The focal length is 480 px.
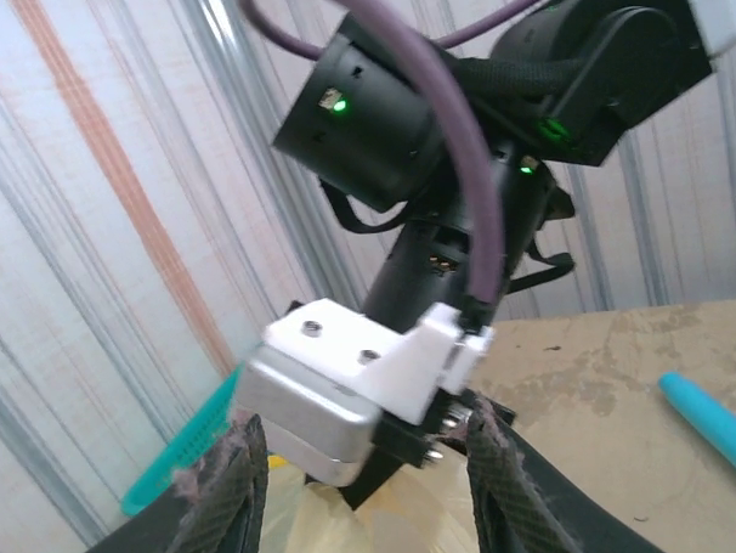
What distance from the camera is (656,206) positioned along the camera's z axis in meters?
0.666

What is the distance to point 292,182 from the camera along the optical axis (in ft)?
2.900

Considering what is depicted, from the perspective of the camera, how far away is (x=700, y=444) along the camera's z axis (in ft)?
1.491

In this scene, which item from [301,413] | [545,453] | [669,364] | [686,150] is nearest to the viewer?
[301,413]

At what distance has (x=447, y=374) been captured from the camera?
123 mm

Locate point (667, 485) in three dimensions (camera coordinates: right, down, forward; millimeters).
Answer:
(269, 188, 431)

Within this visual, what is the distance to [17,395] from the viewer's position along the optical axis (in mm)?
498

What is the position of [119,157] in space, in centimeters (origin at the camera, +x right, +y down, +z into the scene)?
(-33.9, -16.2, 63.2)

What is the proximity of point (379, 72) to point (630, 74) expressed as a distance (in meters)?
0.096

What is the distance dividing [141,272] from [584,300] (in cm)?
67.5

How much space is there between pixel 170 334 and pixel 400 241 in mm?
546

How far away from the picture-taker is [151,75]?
2.257 ft

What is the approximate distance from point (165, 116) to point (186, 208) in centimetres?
14.2

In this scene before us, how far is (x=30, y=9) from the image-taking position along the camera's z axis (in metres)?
0.555

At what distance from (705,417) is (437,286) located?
40.0 centimetres

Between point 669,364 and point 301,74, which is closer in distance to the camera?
point 669,364

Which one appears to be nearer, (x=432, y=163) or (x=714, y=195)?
(x=432, y=163)

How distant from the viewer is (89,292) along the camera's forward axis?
1.891ft

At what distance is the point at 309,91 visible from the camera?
0.180 meters

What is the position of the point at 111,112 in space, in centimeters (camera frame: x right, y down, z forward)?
(-35.0, -22.4, 62.9)

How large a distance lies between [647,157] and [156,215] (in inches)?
27.09

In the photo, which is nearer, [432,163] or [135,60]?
[432,163]

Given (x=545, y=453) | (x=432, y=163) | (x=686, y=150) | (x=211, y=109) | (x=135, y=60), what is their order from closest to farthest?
1. (x=432, y=163)
2. (x=545, y=453)
3. (x=686, y=150)
4. (x=135, y=60)
5. (x=211, y=109)
